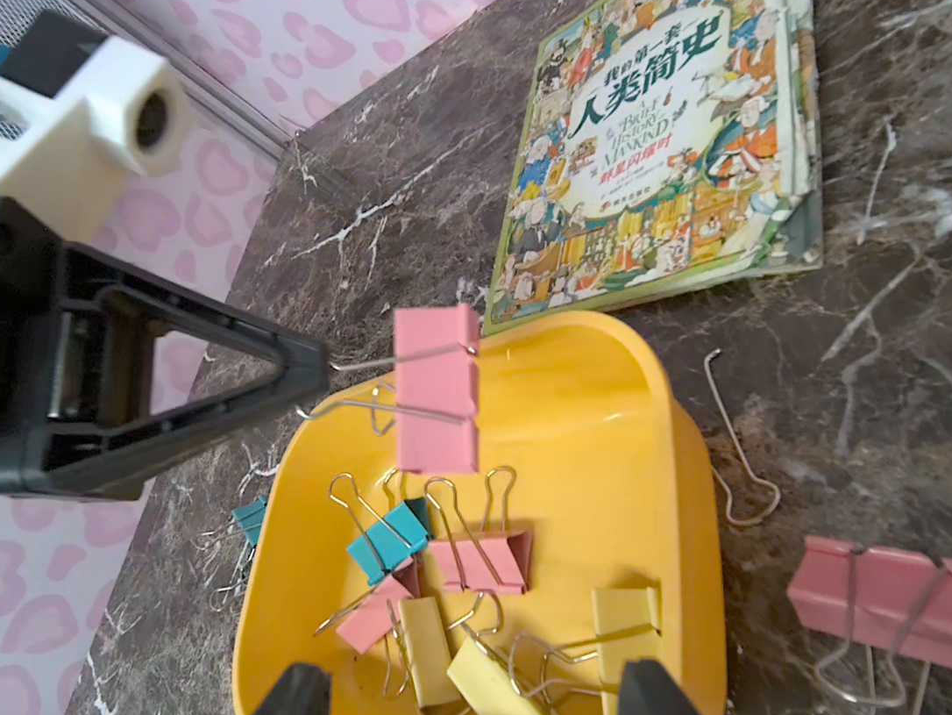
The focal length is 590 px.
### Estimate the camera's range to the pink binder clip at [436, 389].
approximately 196 millimeters

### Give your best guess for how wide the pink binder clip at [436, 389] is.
approximately 28 millimeters

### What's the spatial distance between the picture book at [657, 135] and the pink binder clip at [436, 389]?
approximately 208 millimeters

